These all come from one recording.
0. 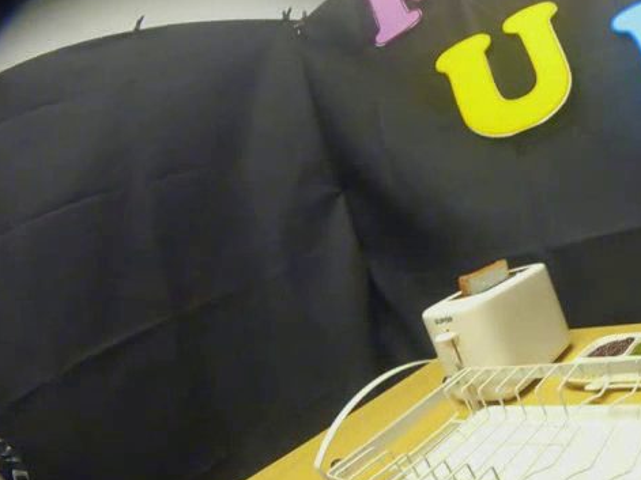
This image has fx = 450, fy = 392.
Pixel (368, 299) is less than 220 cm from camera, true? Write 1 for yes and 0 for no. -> 1
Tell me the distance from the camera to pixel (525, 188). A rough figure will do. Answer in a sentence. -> The camera depth at pixel (525, 188) is 79 cm.
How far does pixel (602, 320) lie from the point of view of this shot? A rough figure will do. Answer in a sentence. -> Measured from the camera, pixel (602, 320) is 69 cm away.
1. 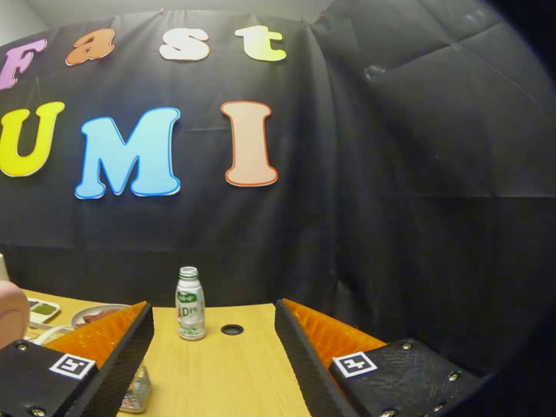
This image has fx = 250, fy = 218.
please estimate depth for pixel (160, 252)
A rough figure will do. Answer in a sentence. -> The camera depth at pixel (160, 252) is 65 cm.
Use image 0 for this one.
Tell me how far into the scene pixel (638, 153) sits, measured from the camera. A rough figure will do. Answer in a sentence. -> Looking through the camera, pixel (638, 153) is about 59 cm away.
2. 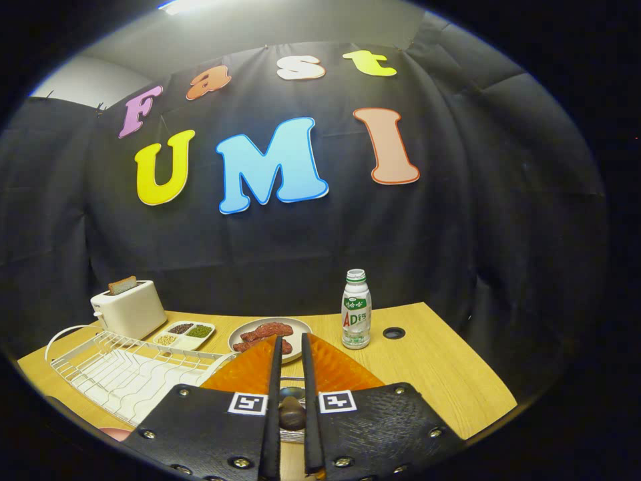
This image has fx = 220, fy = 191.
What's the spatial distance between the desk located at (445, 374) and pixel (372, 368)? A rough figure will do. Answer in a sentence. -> In the real scene, the desk located at (445, 374) and pixel (372, 368) are separated by 15 cm, point to point.
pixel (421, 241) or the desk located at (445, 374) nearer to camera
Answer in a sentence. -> Of pixel (421, 241) and the desk located at (445, 374), the lower depth value goes to the desk located at (445, 374).
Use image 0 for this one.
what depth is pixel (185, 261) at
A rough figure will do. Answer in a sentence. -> The camera sees pixel (185, 261) at a depth of 103 cm.
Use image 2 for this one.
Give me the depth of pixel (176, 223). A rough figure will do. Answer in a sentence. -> From the look of it, pixel (176, 223) is 63 cm from the camera.
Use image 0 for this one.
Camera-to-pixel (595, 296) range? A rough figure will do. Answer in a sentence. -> The distance between the camera and pixel (595, 296) comes out to 69 cm.
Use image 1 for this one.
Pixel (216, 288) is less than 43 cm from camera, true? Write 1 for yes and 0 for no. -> 0
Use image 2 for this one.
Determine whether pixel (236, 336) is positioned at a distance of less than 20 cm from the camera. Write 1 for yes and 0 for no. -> 0
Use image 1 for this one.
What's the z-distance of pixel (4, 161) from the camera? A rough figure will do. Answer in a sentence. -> The distance between the lens and pixel (4, 161) is 46 cm.
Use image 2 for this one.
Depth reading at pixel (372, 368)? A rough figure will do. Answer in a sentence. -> The distance between the lens and pixel (372, 368) is 34 cm.
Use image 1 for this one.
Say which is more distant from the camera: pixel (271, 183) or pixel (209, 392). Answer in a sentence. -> Between pixel (271, 183) and pixel (209, 392), the greater distance from the camera belongs to pixel (271, 183).
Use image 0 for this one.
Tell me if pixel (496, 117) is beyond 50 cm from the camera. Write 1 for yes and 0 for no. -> 1
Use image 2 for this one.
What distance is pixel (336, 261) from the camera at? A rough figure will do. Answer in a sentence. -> From the look of it, pixel (336, 261) is 63 cm from the camera.
